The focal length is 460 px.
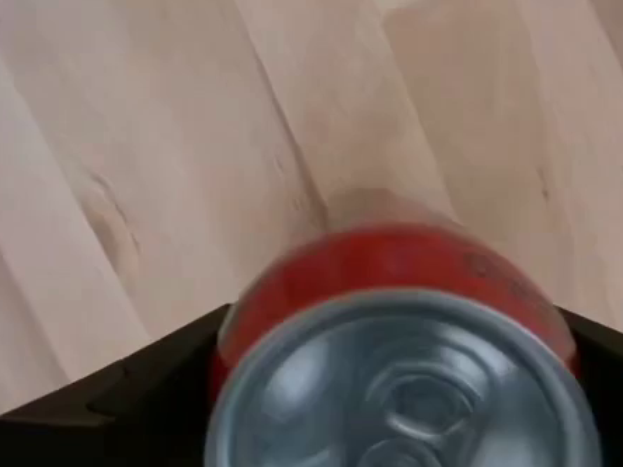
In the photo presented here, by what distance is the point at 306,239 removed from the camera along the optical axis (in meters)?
0.176

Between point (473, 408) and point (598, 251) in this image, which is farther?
point (598, 251)

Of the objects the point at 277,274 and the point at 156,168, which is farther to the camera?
the point at 156,168

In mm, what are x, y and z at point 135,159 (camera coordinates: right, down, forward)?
(-67, -29, 181)

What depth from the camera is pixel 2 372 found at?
20.5cm

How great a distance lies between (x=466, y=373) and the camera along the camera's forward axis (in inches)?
2.64

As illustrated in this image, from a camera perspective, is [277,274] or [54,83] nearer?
[277,274]

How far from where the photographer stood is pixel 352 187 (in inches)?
6.73

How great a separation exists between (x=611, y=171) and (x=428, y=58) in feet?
0.259

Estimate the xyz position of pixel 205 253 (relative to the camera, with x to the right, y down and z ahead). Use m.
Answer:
(-0.041, 0.008, 0.183)

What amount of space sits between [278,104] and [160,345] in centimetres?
11.1

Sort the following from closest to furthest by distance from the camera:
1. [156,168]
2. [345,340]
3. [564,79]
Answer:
[345,340] → [564,79] → [156,168]

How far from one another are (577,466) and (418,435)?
1.00 inches

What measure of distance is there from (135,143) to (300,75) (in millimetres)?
69

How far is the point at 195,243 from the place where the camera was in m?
0.183

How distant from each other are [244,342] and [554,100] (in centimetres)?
14.5

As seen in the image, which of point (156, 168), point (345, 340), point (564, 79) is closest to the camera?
point (345, 340)

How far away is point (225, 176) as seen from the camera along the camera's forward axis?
0.581ft

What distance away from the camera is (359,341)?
6.7cm

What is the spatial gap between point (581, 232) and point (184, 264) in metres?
0.154

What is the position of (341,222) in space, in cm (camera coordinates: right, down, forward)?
(1.2, -0.4, 17.3)

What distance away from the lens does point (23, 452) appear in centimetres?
4.7

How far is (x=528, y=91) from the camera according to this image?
0.157 m
